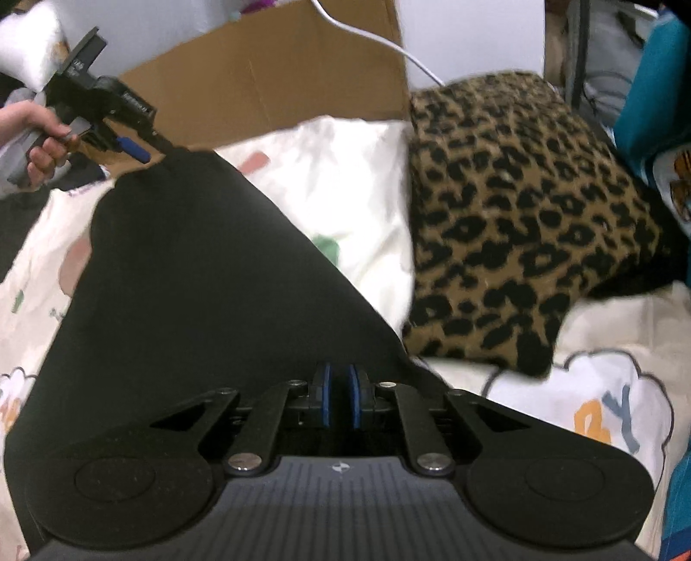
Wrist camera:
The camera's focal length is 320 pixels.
how far between the spot at (x=613, y=265) and the spot at (x=534, y=81)
I need it in centimeters. Answer in a sentence.
Answer:
Measured point to point, the spot at (x=613, y=265) and the spot at (x=534, y=81) are 28.1 cm apart.
Distance, the spot at (x=552, y=157) to the spot at (x=321, y=182)? I need it in centimeters. Answer in a sentence.
Answer:
The actual distance between the spot at (x=552, y=157) and the spot at (x=321, y=182) is close to 22.6 cm.
From where the camera is, is the spot at (x=237, y=63) the more distant one compared to the spot at (x=319, y=194)? (yes/no)
Answer:
Yes
In this picture, how far from the camera is the spot at (x=552, y=157)? I need it in centimeters. Answer in a sentence.
Answer:
The range from the camera to the spot at (x=552, y=157) is 18.8 cm.
Depth to the spot at (x=534, y=81), please. I need it in centimeters. Answer in a sentence.
Answer:
The spot at (x=534, y=81) lies at roughly 27.5 cm from the camera.
Along the viewing direction, how far away is the spot at (x=321, y=182)? I need it in centimeters. Answer in a sentence.
Answer:
The camera is separated from the spot at (x=321, y=182) by 32.0 cm.
